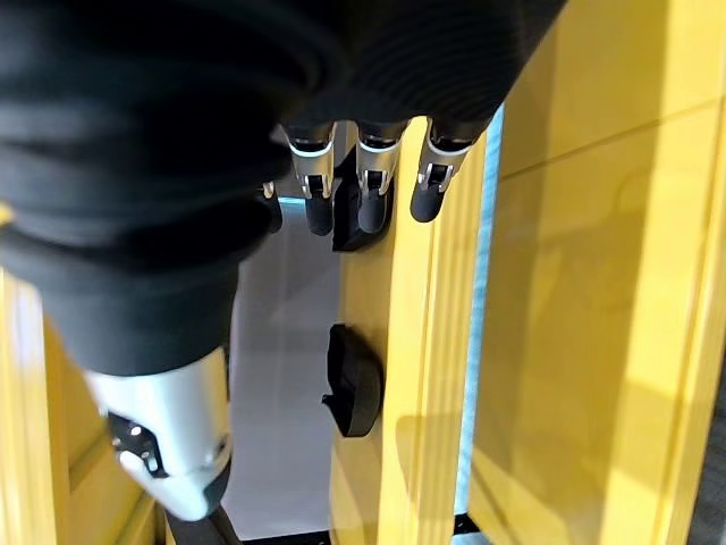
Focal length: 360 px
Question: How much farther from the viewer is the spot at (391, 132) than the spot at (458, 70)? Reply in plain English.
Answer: That's about 6.7cm.

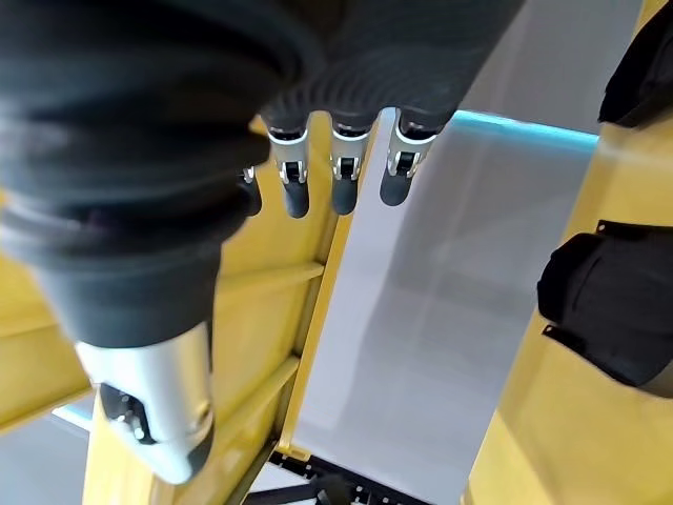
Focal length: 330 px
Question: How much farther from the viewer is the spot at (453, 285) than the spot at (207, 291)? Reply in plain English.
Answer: That's about 57.3cm.

